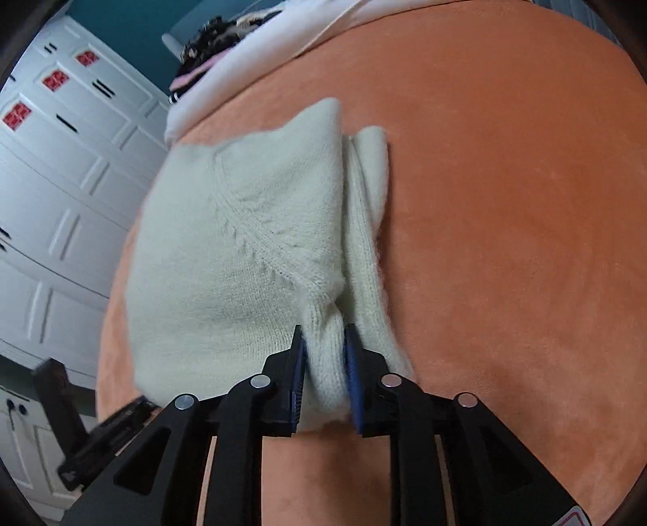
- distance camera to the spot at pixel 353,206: 135 mm
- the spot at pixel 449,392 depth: 108 mm
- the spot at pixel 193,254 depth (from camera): 144 mm
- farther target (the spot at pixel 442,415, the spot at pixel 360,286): the spot at pixel 360,286
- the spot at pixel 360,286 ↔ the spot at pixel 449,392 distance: 74 mm
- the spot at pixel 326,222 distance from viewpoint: 119 mm
